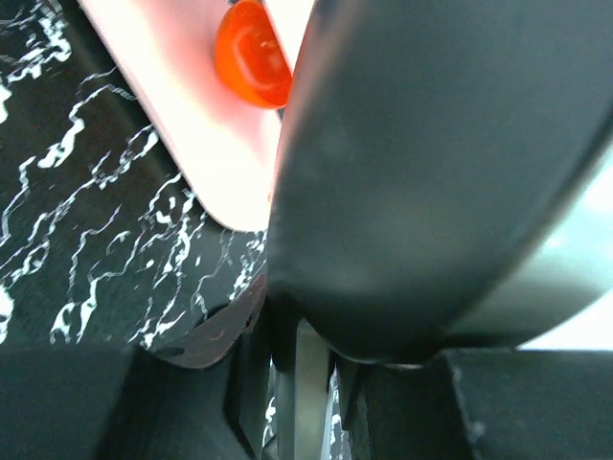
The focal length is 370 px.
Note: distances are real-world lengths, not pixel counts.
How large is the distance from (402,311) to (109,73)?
1.236 ft

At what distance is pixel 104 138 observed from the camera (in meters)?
0.331

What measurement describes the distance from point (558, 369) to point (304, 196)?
5.6 centimetres

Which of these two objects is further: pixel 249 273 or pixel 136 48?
pixel 249 273

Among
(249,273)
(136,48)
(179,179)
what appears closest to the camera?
(136,48)

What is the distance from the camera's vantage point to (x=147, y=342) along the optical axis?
35.3 cm

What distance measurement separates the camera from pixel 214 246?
43.2cm

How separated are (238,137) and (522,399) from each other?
43.7 centimetres

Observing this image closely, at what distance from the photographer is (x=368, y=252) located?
0.214 ft

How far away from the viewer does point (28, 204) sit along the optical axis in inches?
10.94

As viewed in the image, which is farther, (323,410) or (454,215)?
(323,410)

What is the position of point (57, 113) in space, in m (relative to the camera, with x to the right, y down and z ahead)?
(-0.203, -0.097, 0.300)

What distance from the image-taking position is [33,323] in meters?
0.275

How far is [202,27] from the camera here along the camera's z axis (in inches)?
15.82

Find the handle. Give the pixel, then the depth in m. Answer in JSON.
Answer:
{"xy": [308, 384], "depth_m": 0.098}

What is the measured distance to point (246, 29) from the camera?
395 mm

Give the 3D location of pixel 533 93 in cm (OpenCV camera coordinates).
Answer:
(2.7, -1.7, 4.4)

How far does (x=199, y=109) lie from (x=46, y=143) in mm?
149
